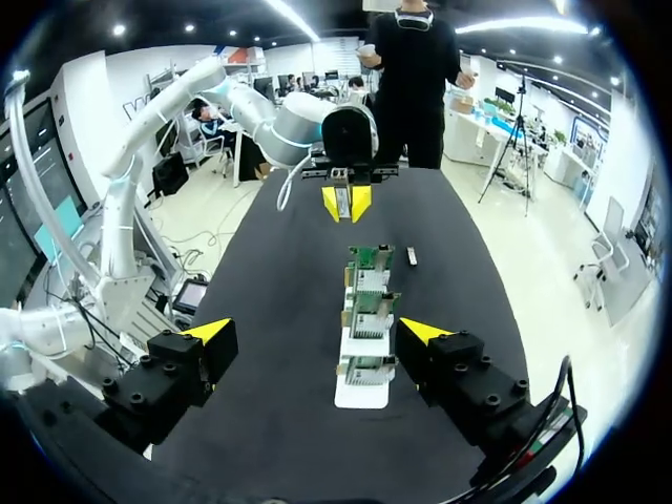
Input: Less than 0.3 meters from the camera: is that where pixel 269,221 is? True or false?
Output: False.
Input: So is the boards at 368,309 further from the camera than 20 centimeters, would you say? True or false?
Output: True.
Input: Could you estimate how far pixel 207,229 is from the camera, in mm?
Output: ~1917 millimeters.
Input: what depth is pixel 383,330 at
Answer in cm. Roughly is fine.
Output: ~29 centimeters.
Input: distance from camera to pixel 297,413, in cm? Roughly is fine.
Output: ~27 centimeters.
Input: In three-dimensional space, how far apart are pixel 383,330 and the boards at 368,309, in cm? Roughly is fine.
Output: ~6 centimeters.
